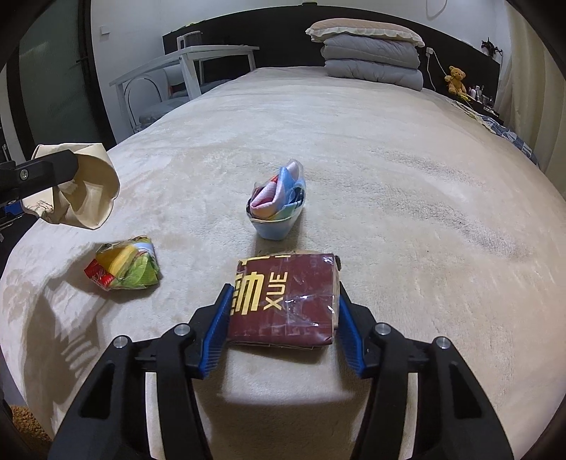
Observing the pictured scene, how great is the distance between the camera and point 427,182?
183mm

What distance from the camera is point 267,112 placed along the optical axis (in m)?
0.343

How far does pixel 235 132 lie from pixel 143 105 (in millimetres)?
1314

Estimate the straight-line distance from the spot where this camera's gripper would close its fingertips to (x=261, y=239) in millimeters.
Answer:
43

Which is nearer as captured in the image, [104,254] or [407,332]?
[407,332]

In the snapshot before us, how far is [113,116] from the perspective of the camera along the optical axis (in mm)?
1035

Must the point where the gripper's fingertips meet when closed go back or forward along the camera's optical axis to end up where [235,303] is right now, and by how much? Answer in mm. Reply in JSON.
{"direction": "back", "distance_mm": 27}

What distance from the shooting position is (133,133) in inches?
39.33

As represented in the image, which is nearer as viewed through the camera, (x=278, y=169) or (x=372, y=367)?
(x=372, y=367)

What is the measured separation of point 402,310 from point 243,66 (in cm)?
188.6

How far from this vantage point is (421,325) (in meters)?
0.101

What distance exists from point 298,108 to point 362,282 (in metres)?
0.354

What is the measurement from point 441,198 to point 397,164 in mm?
63

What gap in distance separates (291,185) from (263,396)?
0.372ft

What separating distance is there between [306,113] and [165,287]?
1.116 ft

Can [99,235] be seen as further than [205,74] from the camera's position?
No

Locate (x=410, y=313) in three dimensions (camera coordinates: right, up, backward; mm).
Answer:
(77, -47, -107)

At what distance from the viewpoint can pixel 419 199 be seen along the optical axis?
16.6 centimetres

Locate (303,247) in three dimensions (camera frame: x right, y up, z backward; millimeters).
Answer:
(15, -8, -144)

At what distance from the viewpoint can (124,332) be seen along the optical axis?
105 millimetres

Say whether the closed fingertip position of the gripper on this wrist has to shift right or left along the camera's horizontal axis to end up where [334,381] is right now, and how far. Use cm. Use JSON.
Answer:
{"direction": "right", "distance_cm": 2.6}

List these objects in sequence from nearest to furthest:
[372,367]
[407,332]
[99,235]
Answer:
1. [372,367]
2. [407,332]
3. [99,235]

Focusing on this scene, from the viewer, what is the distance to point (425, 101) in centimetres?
49.3

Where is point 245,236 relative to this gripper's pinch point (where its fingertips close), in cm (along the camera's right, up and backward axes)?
(-2.6, 3.6, -2.4)

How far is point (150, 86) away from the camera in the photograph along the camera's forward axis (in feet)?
3.378

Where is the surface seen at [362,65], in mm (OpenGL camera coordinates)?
(452, 936, -866)

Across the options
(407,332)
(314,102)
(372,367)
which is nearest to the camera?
(372,367)
